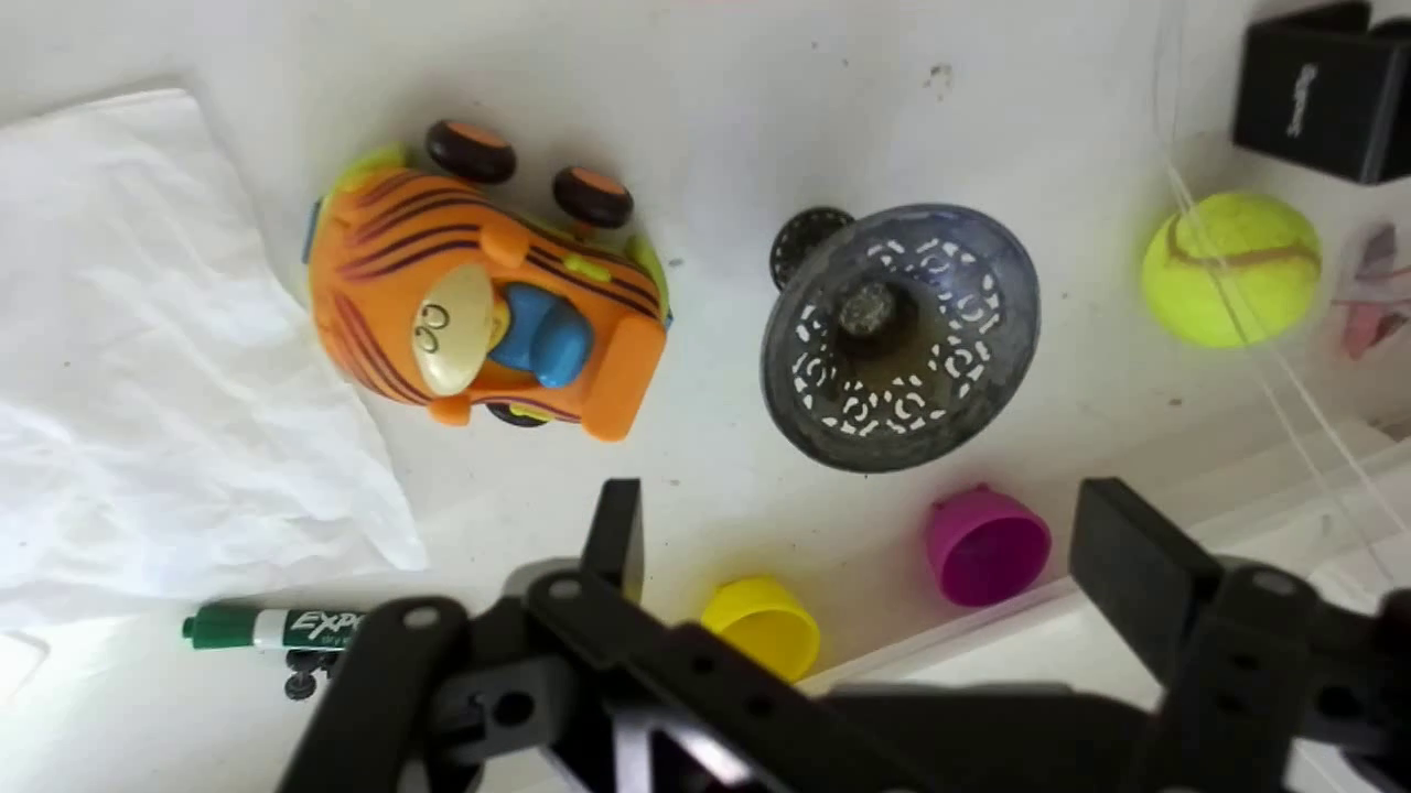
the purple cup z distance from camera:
41.3 cm
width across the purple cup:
5.9 cm
